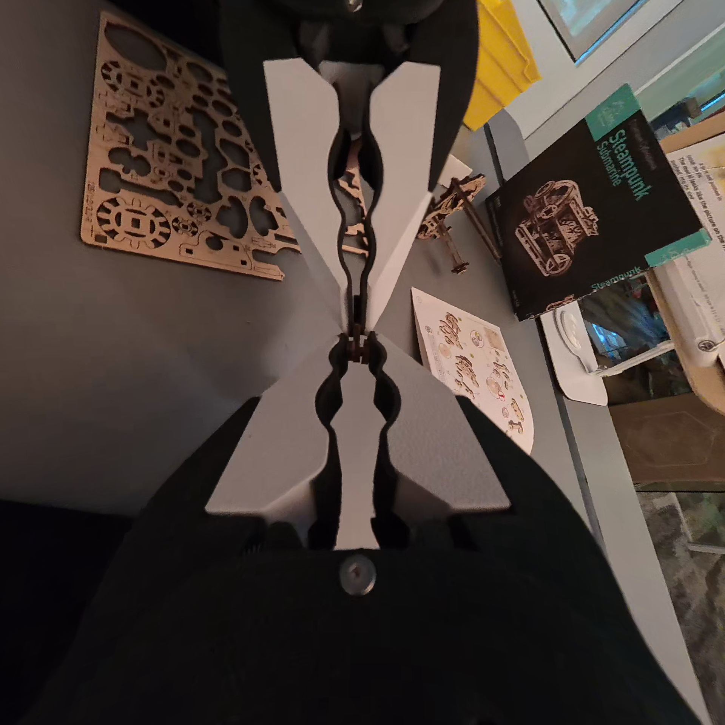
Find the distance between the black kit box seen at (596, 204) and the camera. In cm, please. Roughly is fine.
33 cm.
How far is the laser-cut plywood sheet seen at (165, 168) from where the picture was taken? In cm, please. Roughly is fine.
18 cm.
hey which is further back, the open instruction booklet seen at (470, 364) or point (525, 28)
Point (525, 28).
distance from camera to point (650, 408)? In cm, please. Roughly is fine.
209 cm.
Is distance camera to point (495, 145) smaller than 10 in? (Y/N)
N.
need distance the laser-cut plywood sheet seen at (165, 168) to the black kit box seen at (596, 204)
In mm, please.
400 mm.
